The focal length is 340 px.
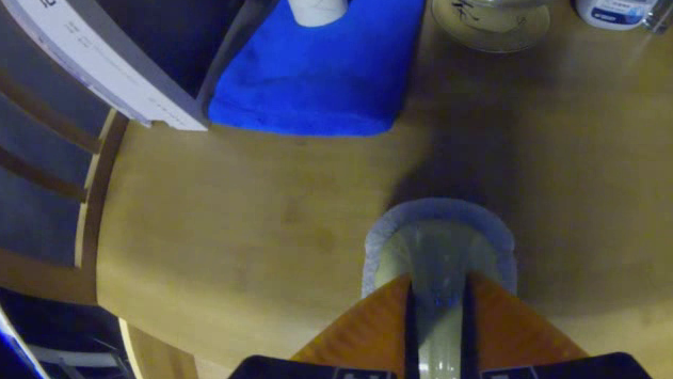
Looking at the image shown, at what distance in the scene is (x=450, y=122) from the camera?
19.4 centimetres

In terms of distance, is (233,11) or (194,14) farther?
(233,11)

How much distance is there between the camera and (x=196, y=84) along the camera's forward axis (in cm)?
22.6

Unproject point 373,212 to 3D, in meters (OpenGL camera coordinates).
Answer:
(0.021, -0.015, -0.193)

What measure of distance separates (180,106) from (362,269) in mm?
169

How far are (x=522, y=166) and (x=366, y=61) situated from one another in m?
0.122

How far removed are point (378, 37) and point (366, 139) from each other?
81 millimetres

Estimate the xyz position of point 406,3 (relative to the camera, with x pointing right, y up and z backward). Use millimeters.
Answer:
(43, 154, -213)

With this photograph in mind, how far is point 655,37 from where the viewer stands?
0.531 ft

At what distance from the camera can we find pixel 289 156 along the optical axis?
21.7 cm

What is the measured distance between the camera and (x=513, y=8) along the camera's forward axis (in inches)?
5.87

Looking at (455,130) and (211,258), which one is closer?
(455,130)

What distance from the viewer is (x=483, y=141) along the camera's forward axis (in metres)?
0.186

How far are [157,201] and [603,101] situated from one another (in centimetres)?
33.3

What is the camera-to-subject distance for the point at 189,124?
23.9 centimetres

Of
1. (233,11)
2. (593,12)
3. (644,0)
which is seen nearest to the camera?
(644,0)

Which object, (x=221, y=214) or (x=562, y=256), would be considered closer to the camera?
(x=562, y=256)

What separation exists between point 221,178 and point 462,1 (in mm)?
202

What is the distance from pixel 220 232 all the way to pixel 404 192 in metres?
0.124

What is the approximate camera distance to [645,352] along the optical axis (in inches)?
4.77

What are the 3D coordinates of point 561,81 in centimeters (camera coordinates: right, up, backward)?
(14.6, 8.1, -18.0)

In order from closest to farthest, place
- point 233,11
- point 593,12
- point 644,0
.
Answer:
1. point 644,0
2. point 593,12
3. point 233,11

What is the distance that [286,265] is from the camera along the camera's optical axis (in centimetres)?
20.0
